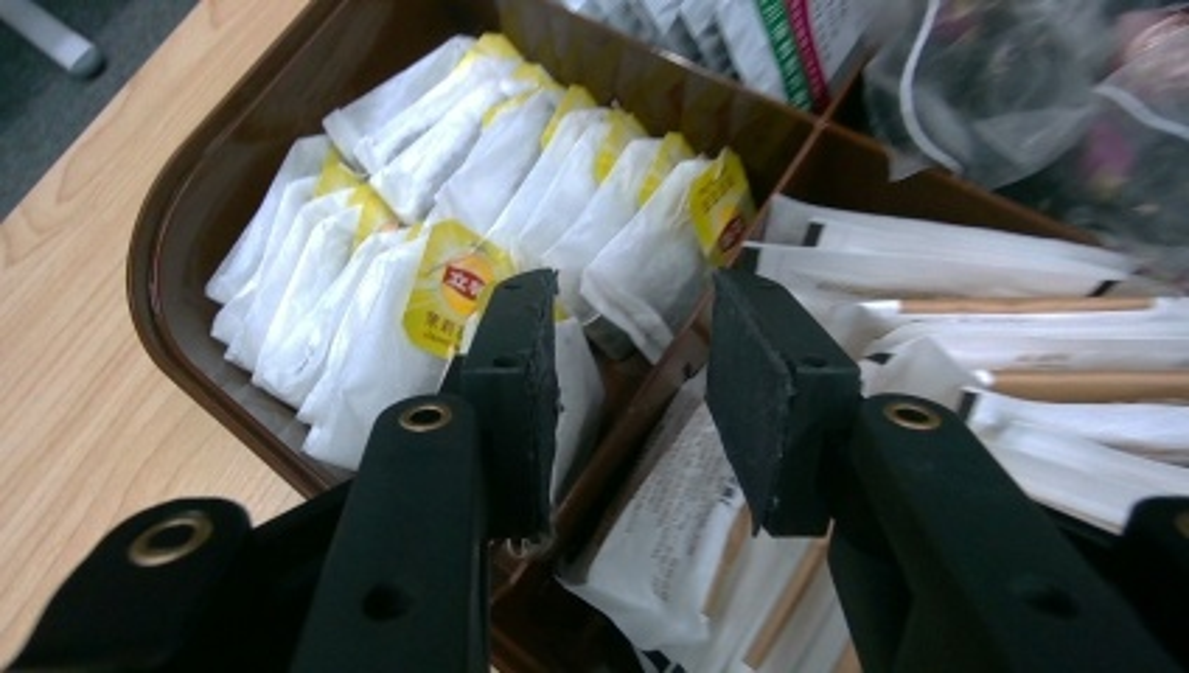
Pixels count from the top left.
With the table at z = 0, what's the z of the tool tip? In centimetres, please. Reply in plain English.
The tips are 7.2 cm up.
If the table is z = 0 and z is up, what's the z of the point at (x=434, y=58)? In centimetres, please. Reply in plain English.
It's 3.7 cm up.
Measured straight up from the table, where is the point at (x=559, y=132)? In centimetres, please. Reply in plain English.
It's 3.5 cm up.
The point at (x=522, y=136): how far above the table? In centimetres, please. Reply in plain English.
It's 3.7 cm up.
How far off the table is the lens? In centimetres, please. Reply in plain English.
The camera is at 17.2 cm.
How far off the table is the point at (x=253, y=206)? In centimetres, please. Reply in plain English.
It's 4.2 cm up.
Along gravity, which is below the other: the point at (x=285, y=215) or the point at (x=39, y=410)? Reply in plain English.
It's the point at (x=39, y=410).
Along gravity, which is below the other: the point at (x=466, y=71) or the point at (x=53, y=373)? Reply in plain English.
It's the point at (x=53, y=373).
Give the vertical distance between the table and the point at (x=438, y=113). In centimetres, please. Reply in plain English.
Its height is 3.3 cm.
